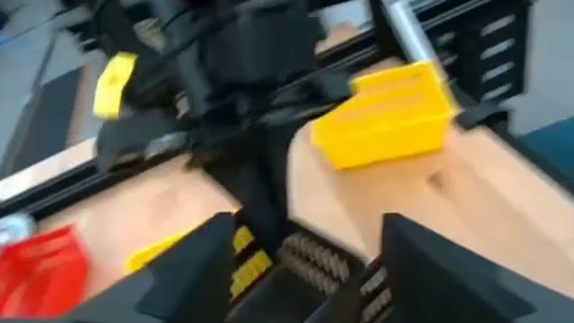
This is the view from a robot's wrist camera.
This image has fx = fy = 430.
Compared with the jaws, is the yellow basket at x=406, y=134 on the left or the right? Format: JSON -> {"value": "right"}
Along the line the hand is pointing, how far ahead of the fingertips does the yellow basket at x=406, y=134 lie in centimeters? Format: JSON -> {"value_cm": 35.9}
